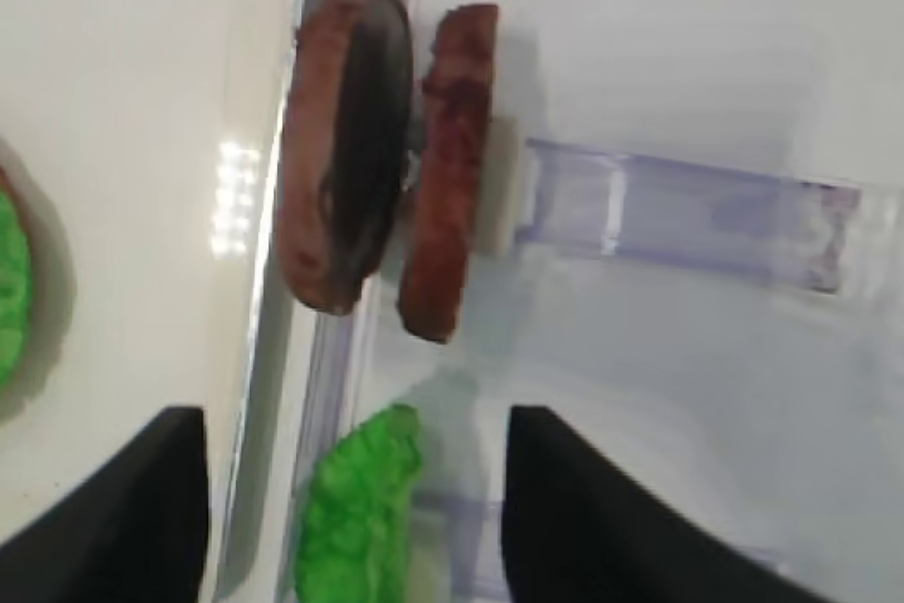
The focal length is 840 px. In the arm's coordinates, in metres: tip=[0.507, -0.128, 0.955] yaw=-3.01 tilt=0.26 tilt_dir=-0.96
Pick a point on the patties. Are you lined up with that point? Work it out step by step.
Patties: pixel (384, 164)
Spot straight below the gripper: (397, 336)
Gap right in the image ≈ -0.007 m
Gap up in the image ≈ 0.043 m
Image right, in the arm's axes = (cos(yaw), sin(yaw)) = (cos(-3.01), sin(-3.01)) = (-0.991, -0.131)
Image up, in the arm's axes = (-sin(yaw), cos(yaw)) = (0.131, -0.991)
Move = gap right · image right + gap up · image up = -0.007 · (-0.991, -0.131) + 0.043 · (0.131, -0.991) = (0.013, -0.042) m
Target = tip + move = (0.507, -0.128) + (0.013, -0.042) = (0.520, -0.170) m
Distance to move = √(0.013² + (-0.042)²) = 0.044 m
Lined up (within 0.02 m)? 0.044 ≥ 0.02, so no
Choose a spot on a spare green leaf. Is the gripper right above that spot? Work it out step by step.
Spare green leaf: pixel (364, 553)
Spot straight below the gripper: (397, 336)
Gap right in the image ≈ -0.013 m
Gap up in the image ≈ -0.085 m
Image right, in the arm's axes = (cos(yaw), sin(yaw)) = (cos(-3.01), sin(-3.01)) = (-0.991, -0.131)
Image up, in the arm's axes = (-sin(yaw), cos(yaw)) = (0.131, -0.991)
Move = gap right · image right + gap up · image up = -0.013 · (-0.991, -0.131) + (-0.085) · (0.131, -0.991) = (0.002, 0.086) m
Target = tip + move = (0.507, -0.128) + (0.002, 0.086) = (0.509, -0.042) m
Distance to move = √(0.002² + 0.086²) = 0.086 m
Lined up (within 0.02 m)? 0.086 ≥ 0.02, so no
